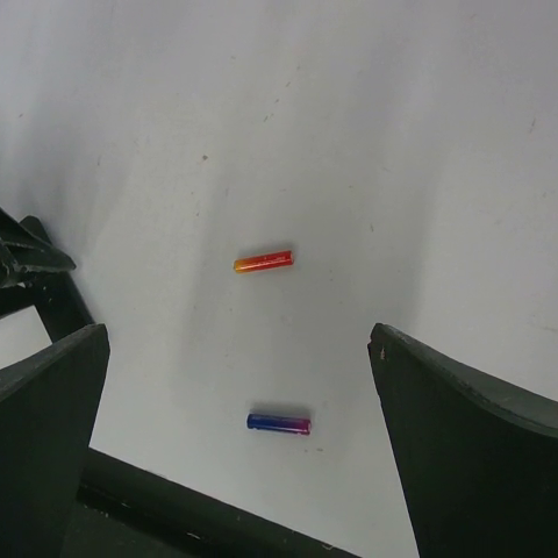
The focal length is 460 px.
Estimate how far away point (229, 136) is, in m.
0.36
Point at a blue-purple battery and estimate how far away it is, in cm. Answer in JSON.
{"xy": [273, 423], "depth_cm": 30.9}
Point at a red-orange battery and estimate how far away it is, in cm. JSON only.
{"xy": [280, 258], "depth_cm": 32.2}
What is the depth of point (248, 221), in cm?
34.4
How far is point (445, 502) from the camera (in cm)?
9.5
